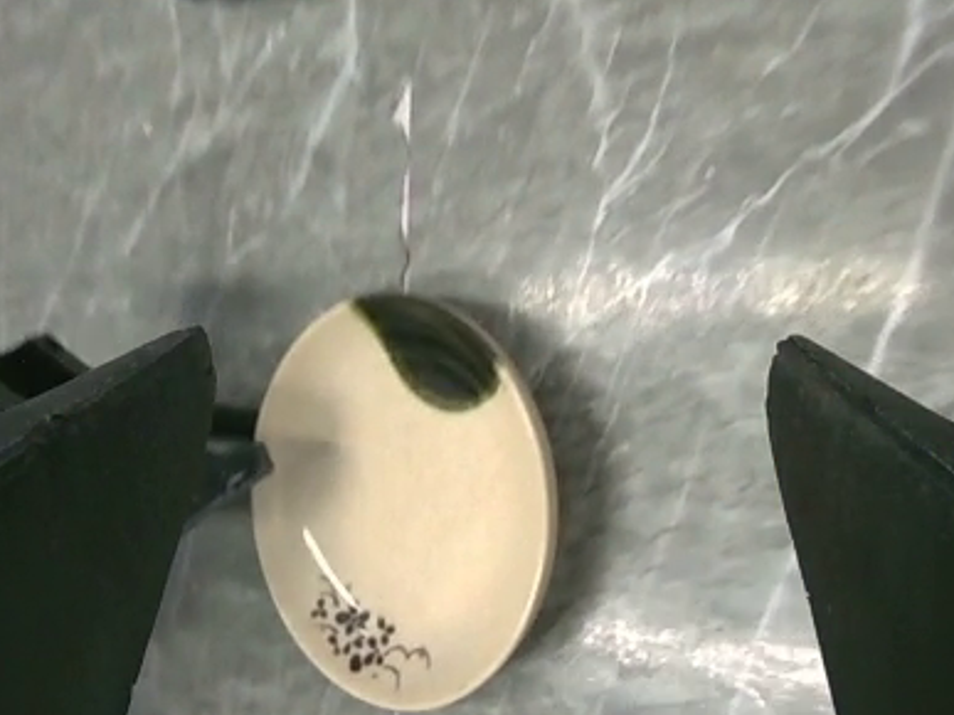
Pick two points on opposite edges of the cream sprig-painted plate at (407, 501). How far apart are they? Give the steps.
Real size ~ 14.9 cm
Opposite edges: (405, 297), (405, 708)
Size in pixels = 708 - 297 = 411 px
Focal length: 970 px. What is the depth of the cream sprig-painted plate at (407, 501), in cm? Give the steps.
Depth = focal length * real size / size in pixels = 970 * 14.9 / 411 = 35.2 cm
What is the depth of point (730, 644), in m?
0.306
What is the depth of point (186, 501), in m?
0.140
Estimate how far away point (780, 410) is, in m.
0.144
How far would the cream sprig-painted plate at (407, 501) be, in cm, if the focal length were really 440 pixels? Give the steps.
Depth = focal length * real size / size in pixels = 440 * 14.9 / 411 = 16.0 cm
